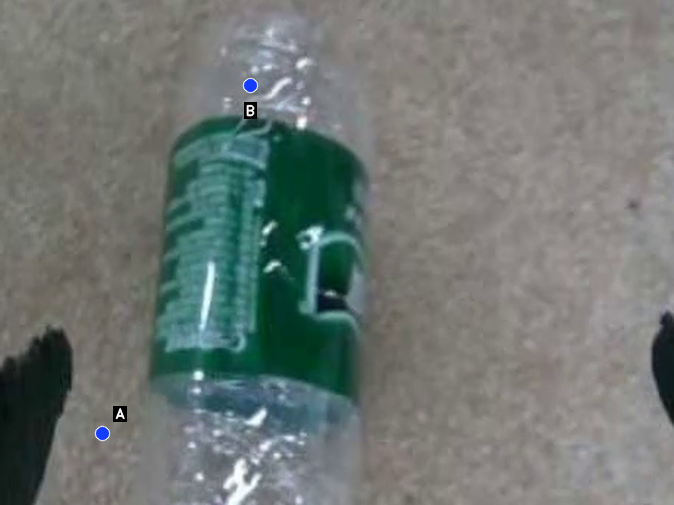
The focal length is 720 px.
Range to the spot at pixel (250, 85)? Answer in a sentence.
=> As far as I can tell, the spot at pixel (250, 85) is 0.196 m from the camera.
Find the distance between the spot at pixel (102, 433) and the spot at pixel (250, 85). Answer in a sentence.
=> Measured point to point, the spot at pixel (102, 433) and the spot at pixel (250, 85) are 0.092 m apart.
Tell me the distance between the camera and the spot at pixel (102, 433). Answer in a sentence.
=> The range from the camera to the spot at pixel (102, 433) is 0.216 m.
